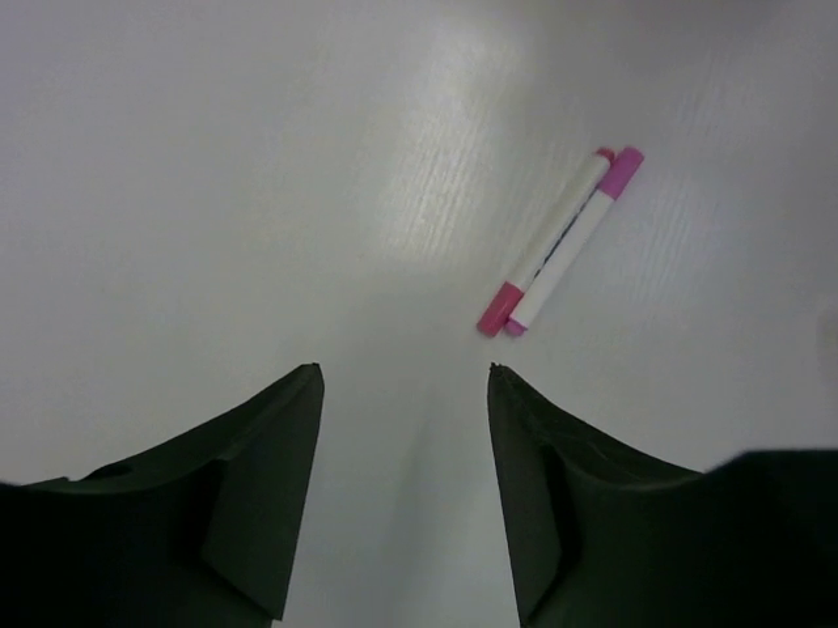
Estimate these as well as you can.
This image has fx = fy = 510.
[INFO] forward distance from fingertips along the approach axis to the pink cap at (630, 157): 163 millimetres
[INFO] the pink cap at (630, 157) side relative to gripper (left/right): right
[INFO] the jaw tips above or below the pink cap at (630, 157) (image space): below
